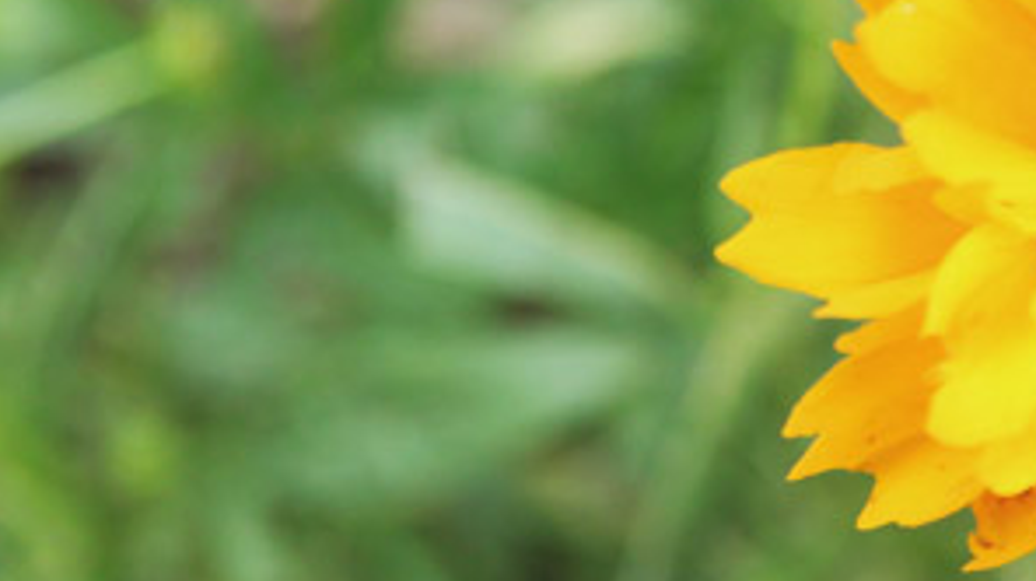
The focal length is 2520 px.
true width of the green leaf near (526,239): 1.0cm
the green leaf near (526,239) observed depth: 23.8cm
